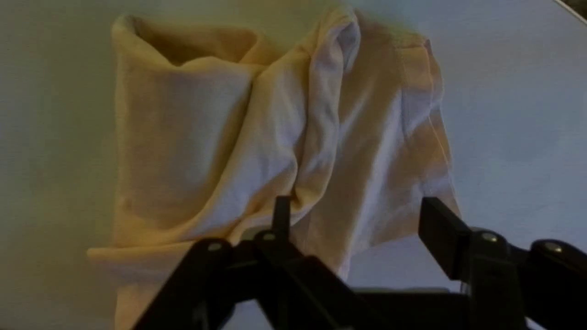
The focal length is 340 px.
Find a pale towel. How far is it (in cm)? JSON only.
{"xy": [251, 124], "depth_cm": 19.7}
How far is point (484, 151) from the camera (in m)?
0.250
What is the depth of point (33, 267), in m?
0.294
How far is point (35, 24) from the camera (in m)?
0.218
